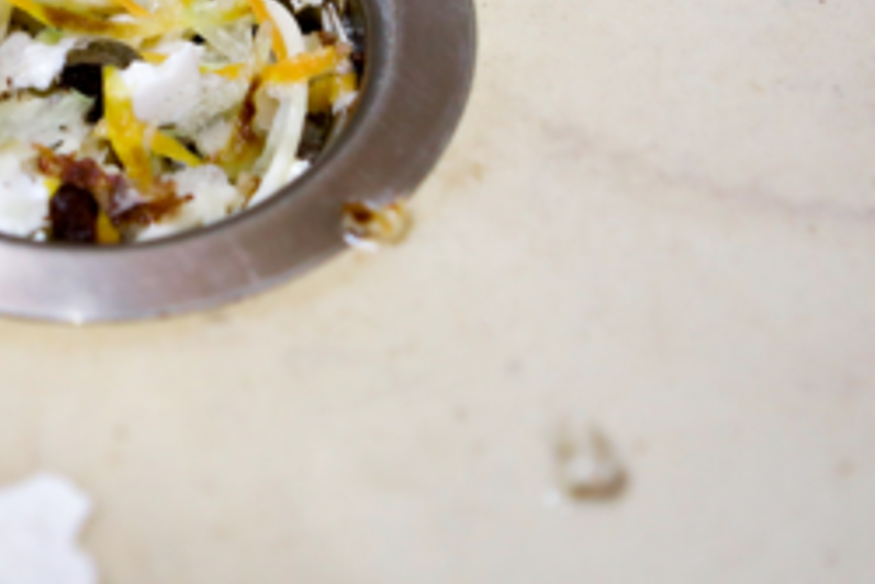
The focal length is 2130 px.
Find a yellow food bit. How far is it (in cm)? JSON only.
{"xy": [127, 131], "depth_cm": 31.6}
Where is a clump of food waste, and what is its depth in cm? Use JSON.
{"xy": [96, 64], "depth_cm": 33.3}
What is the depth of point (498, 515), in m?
0.267
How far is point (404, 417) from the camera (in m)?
0.275
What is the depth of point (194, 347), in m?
0.281
